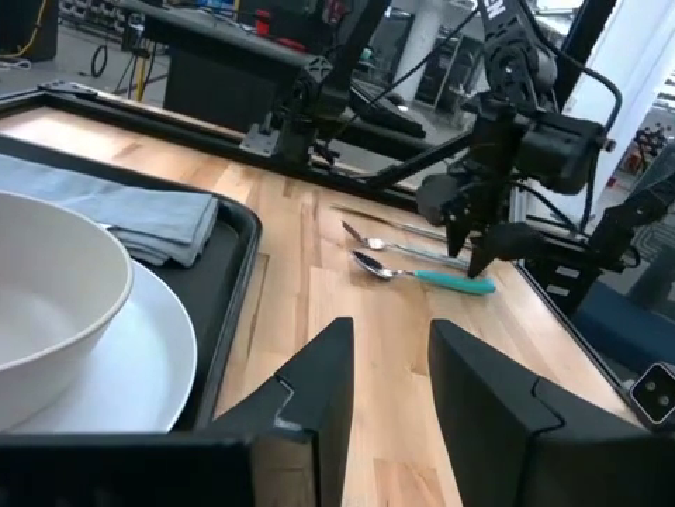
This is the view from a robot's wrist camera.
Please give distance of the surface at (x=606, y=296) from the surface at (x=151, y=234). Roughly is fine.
1.62 m.
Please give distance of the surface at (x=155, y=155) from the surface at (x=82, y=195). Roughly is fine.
0.24 m.
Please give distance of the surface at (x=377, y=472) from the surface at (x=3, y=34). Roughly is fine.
4.10 m.
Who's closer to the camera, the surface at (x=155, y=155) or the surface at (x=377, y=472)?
The surface at (x=377, y=472).
